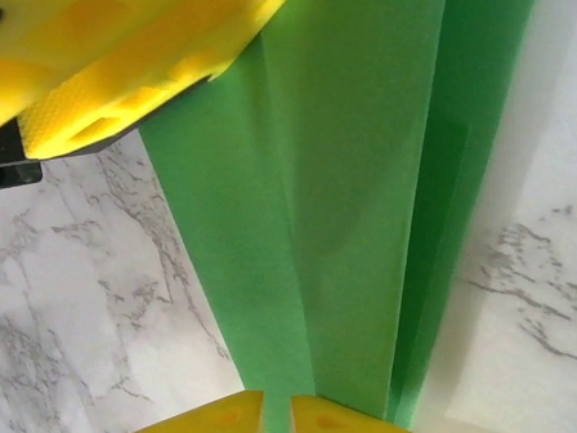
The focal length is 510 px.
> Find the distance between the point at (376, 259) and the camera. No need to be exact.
About 3 in.
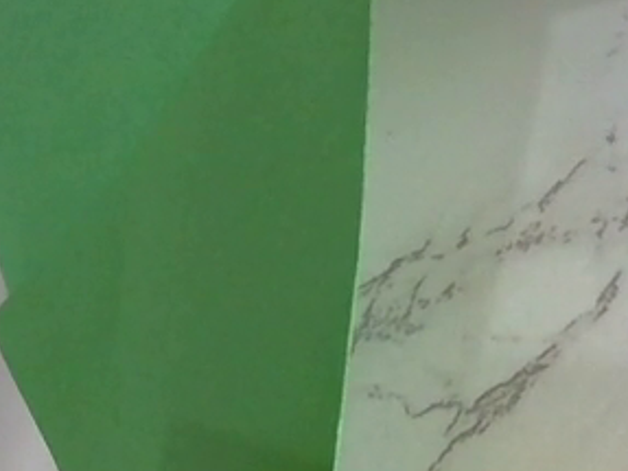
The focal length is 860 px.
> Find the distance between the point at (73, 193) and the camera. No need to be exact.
About 5 in.
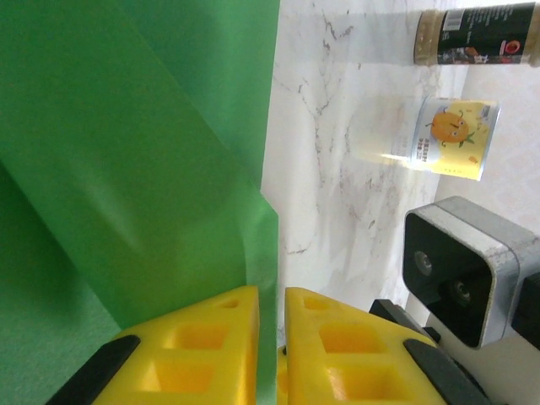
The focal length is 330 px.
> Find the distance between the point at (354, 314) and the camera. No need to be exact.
About 3 in.
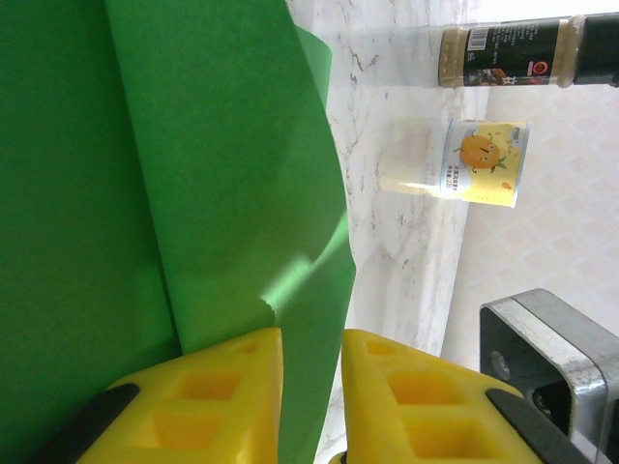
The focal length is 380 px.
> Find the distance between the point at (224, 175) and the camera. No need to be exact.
About 3 in.
